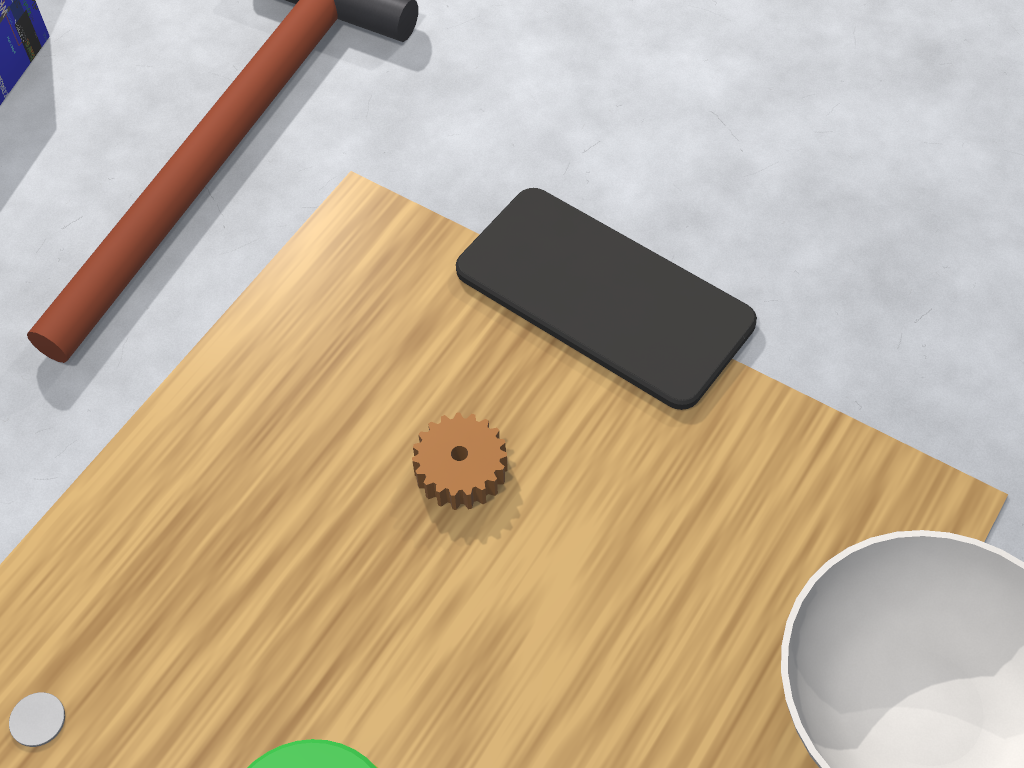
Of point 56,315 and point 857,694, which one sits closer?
point 857,694

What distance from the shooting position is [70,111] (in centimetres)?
85.3

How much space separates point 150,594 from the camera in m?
0.683

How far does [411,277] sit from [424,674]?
230 mm

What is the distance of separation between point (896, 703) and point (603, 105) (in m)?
0.392

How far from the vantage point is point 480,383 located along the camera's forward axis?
0.743 m

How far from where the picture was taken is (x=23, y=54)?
864 mm

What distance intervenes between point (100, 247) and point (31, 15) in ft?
0.625

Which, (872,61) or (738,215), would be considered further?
(872,61)

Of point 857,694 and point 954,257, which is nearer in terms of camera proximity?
point 857,694

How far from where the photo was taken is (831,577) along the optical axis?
25.30 inches

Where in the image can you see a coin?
(37,719)

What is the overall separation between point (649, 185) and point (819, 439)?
0.187 meters

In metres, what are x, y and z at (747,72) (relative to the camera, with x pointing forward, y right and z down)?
(0.859, 0.143, -0.189)

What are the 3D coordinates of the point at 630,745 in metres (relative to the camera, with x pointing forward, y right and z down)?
(0.639, 0.054, 0.163)

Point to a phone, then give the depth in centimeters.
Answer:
(607,297), 76.1 centimeters

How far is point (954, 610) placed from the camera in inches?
25.90

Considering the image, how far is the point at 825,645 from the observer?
64.8 cm

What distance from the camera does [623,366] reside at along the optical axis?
2.418 feet
